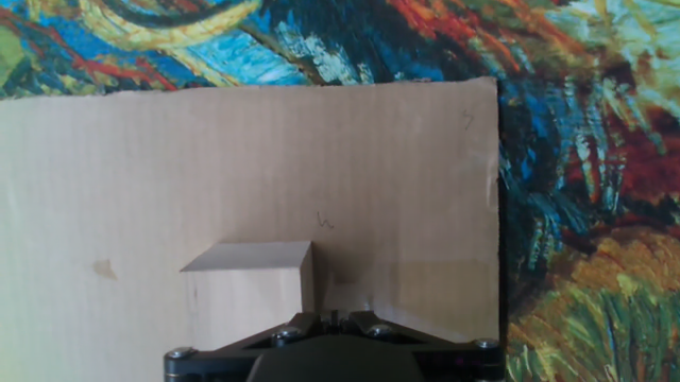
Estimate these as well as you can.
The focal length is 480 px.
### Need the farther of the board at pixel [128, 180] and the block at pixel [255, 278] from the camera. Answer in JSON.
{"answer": "board"}

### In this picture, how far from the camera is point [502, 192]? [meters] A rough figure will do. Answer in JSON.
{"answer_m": 0.28}

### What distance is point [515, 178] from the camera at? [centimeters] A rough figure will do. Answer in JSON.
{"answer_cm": 28}

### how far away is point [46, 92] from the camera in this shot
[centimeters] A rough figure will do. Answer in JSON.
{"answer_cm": 28}

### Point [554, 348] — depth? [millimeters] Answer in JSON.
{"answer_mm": 295}

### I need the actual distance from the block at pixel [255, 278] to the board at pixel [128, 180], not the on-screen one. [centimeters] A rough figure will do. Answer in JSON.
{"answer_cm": 11}

